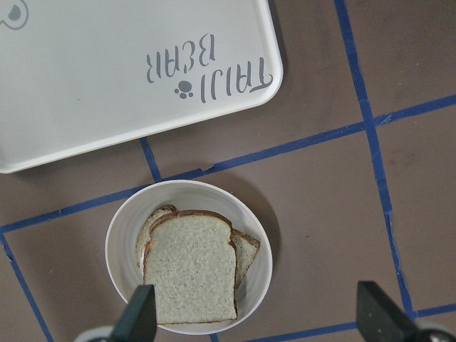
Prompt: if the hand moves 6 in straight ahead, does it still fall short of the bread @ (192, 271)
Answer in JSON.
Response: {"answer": true}

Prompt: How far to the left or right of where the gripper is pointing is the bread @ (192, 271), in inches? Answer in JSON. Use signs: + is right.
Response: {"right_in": -2.1}

